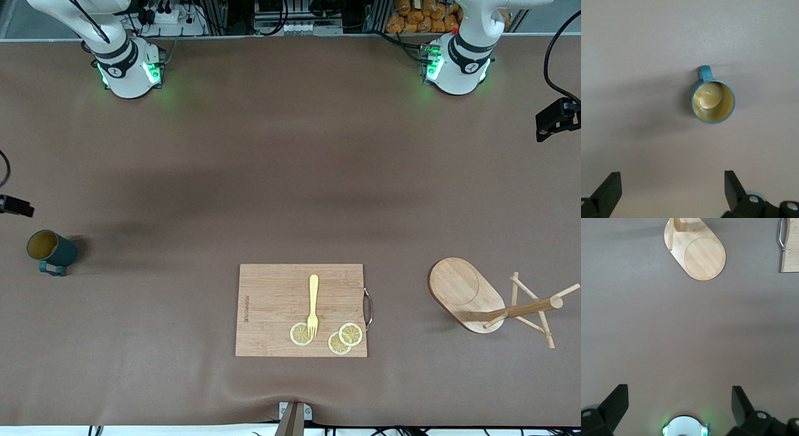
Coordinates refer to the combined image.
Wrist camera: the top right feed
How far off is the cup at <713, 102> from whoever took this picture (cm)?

42 cm

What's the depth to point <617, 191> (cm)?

14 cm

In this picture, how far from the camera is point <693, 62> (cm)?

40 cm

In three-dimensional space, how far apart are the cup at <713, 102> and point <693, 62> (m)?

0.10 m

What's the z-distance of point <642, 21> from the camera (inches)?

15 in

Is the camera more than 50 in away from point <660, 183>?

No

